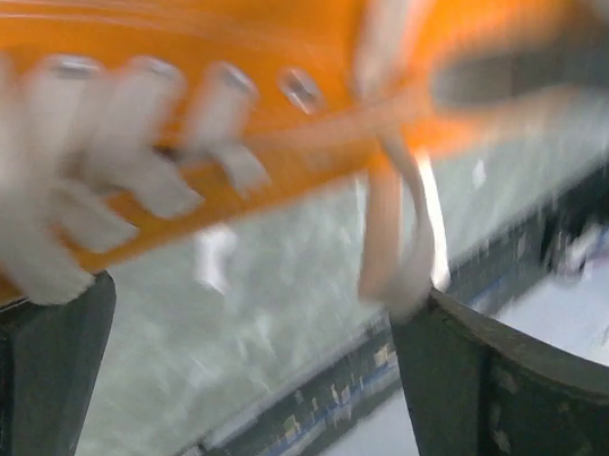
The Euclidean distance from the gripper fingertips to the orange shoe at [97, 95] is 6.6 centimeters.
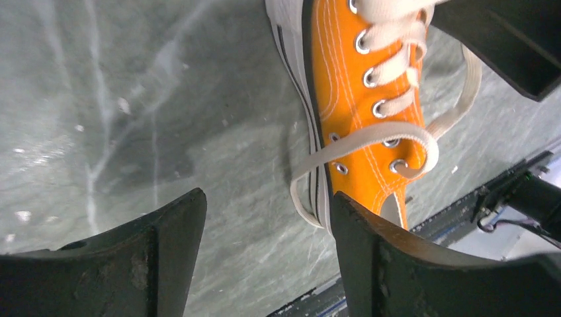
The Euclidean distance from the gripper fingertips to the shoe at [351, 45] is 8.1 centimeters.
